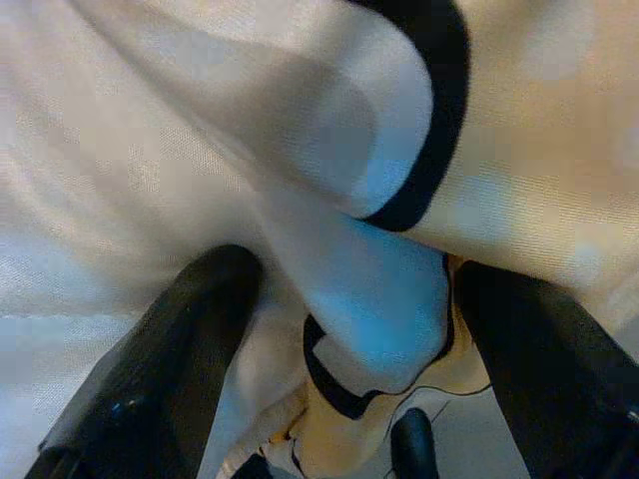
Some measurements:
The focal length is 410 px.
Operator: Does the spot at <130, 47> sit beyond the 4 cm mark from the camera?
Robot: Yes
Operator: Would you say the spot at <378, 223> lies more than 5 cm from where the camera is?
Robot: Yes
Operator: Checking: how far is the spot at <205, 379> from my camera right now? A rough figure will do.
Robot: The photo places the spot at <205, 379> at a depth of 7 cm.
